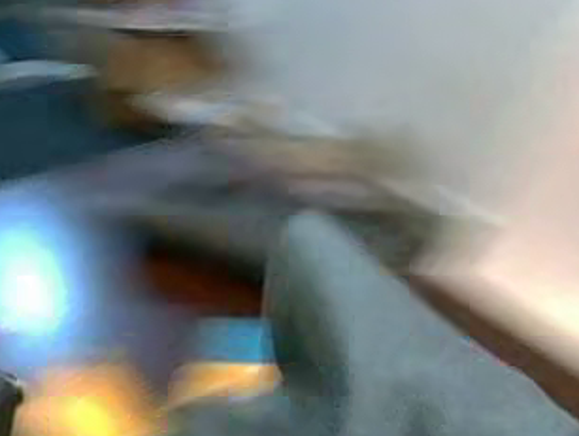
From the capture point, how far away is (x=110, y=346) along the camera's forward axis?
1.346ft

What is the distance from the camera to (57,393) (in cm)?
37.1

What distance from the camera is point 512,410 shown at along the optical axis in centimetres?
9.0

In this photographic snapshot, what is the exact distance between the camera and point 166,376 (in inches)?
15.21

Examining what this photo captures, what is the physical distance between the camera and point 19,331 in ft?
1.385

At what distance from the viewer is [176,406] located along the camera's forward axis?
0.364 metres

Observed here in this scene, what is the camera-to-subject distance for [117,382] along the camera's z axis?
38.0 cm

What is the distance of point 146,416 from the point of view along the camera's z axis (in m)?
0.356

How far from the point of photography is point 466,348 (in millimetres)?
111

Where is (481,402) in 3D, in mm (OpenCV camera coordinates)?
(22, 22, 94)
